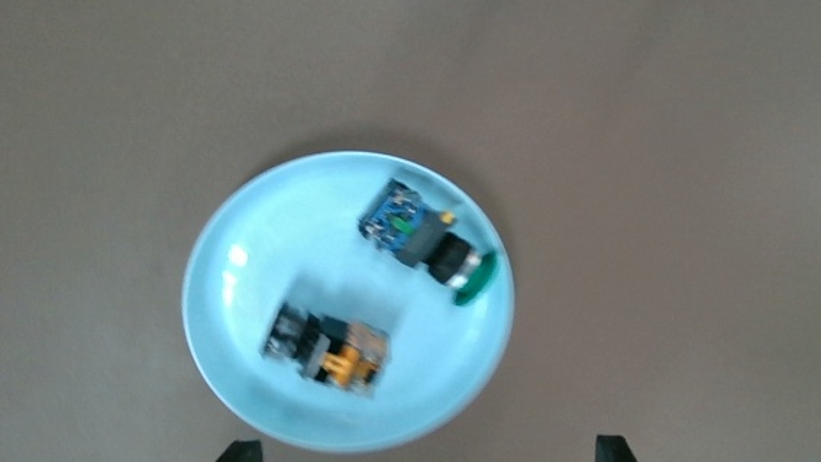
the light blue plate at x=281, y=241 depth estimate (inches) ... 12.6
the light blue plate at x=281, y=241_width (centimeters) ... 18.5
